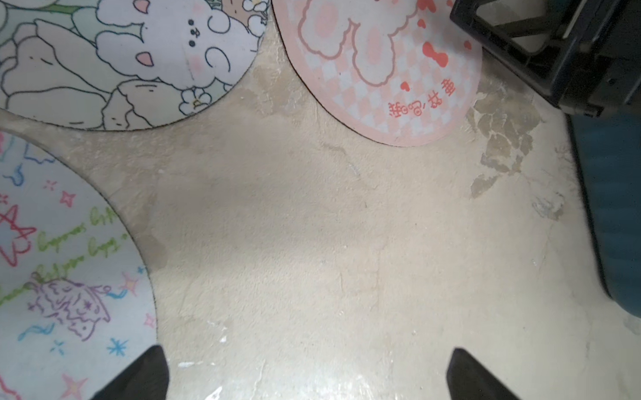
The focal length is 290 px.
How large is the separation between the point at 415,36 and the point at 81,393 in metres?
0.274

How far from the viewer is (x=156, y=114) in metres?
0.145

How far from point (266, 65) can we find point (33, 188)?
0.126 metres

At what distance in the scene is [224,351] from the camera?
152mm

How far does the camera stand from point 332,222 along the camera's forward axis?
180 millimetres

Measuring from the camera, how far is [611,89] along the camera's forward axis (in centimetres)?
14.3

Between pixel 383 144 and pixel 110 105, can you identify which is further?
pixel 383 144

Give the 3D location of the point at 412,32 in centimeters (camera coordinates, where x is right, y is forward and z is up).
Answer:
(6.6, 21.1, 11.4)

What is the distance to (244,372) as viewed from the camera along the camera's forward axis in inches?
6.10

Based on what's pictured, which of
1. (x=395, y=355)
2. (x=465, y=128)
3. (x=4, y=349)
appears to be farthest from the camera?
(x=465, y=128)

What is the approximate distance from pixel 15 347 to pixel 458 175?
10.49 inches

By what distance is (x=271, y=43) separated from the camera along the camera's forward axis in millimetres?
173

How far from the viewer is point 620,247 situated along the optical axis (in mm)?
261

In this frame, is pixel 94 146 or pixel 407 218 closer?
pixel 94 146

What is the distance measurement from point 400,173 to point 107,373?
0.192 metres

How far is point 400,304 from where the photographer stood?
19.5cm

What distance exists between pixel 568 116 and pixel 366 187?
0.778ft

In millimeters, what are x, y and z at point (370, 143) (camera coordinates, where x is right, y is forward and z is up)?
(33, 195, 36)

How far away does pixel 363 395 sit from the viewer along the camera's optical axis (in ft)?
0.592

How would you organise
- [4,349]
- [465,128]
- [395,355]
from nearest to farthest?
[4,349] < [395,355] < [465,128]

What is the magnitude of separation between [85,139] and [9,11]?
0.192 ft

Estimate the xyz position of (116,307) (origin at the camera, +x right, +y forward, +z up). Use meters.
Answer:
(-0.095, 0.134, -0.047)
